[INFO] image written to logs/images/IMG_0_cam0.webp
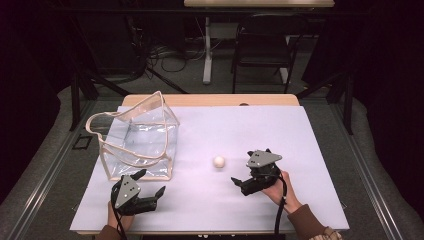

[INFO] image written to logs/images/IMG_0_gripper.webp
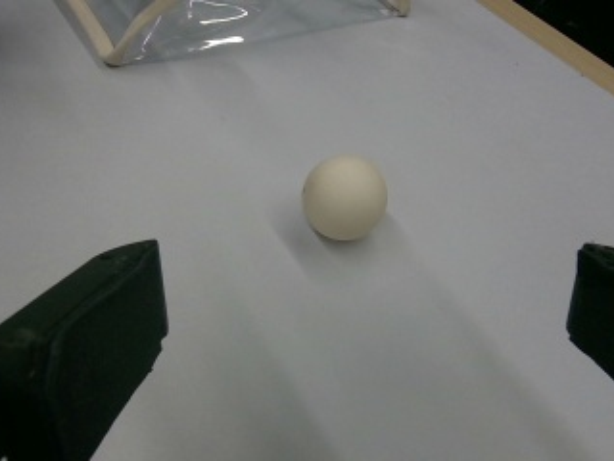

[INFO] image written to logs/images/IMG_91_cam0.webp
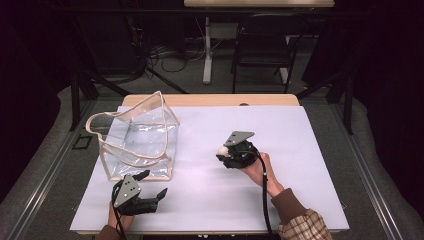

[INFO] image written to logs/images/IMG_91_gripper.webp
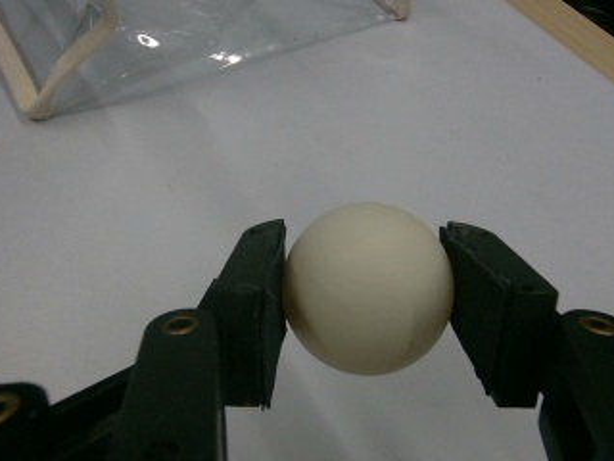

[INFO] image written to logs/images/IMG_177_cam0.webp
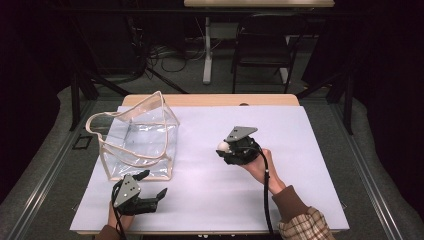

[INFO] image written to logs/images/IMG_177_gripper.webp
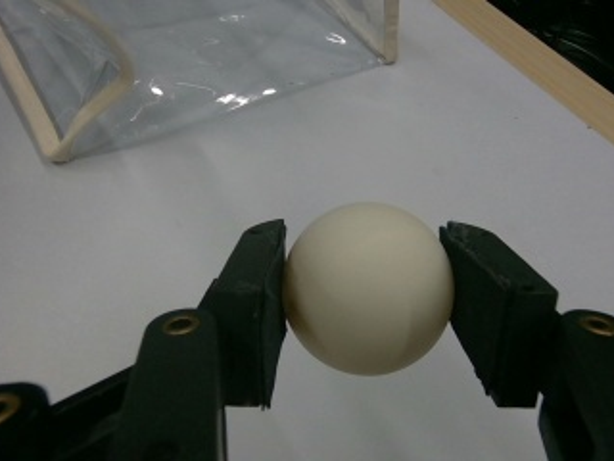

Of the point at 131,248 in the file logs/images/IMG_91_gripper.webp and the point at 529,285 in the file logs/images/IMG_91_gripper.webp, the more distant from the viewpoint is the point at 131,248 in the file logs/images/IMG_91_gripper.webp.
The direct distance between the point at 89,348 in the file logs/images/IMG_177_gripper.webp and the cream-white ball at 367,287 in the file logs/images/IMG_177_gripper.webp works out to 16 cm.
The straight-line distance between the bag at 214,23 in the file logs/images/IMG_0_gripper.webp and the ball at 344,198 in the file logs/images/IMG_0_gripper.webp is 20 cm.
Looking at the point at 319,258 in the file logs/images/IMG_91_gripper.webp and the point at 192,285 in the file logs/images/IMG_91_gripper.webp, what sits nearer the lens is the point at 319,258 in the file logs/images/IMG_91_gripper.webp.
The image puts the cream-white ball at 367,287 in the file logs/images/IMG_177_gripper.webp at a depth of 8 cm.
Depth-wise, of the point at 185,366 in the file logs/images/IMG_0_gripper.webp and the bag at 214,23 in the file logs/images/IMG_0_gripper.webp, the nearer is the point at 185,366 in the file logs/images/IMG_0_gripper.webp.
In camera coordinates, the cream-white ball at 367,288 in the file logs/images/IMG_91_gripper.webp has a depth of 8 cm.
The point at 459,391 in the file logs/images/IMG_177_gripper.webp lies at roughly 19 cm from the camera.
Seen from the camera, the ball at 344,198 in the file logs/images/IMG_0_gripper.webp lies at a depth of 18 cm.
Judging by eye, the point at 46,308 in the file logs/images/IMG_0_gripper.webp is 6 cm from the camera.
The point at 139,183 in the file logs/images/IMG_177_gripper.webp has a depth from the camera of 24 cm.
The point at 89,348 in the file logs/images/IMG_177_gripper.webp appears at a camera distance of 19 cm.
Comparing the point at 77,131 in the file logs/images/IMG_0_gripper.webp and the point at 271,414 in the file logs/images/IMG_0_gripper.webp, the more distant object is the point at 77,131 in the file logs/images/IMG_0_gripper.webp.
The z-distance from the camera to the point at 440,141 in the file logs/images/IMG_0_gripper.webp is 26 cm.
